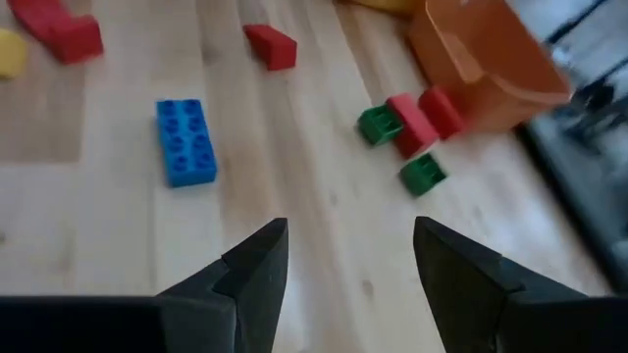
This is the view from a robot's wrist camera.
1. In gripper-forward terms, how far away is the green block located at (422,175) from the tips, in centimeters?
18.3
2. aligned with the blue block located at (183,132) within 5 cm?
nope
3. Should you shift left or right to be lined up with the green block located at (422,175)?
right
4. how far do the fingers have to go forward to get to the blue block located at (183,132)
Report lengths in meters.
0.130
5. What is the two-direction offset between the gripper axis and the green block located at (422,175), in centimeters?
8.5 right, then 4.6 down
